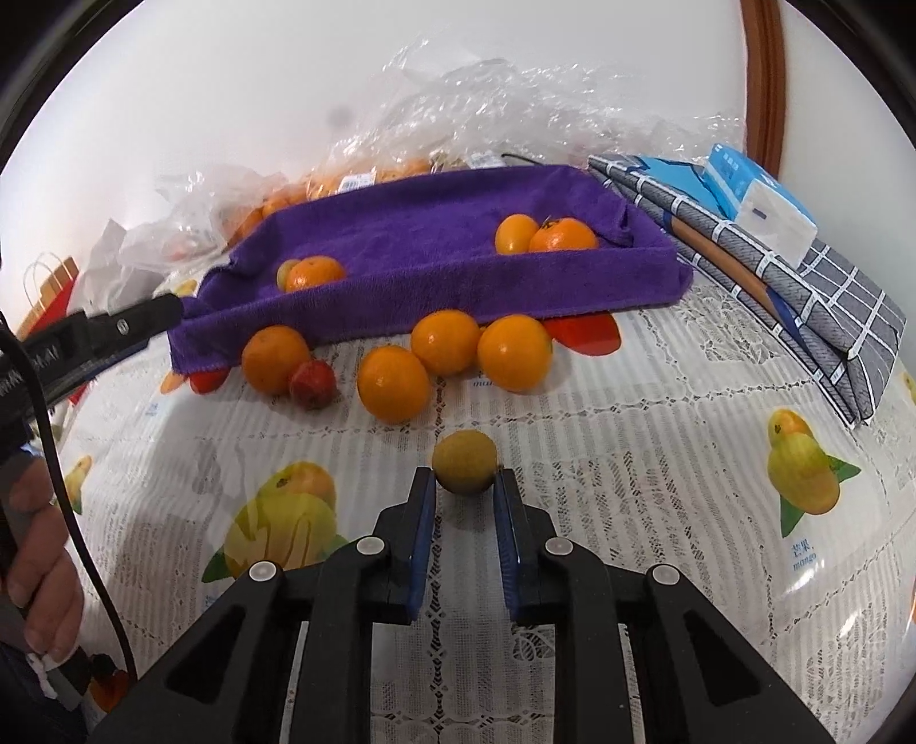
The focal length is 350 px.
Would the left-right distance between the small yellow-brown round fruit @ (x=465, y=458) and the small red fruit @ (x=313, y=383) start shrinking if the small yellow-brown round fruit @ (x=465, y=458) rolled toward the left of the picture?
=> yes
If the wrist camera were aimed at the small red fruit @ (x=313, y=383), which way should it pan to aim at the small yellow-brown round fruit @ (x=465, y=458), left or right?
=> right
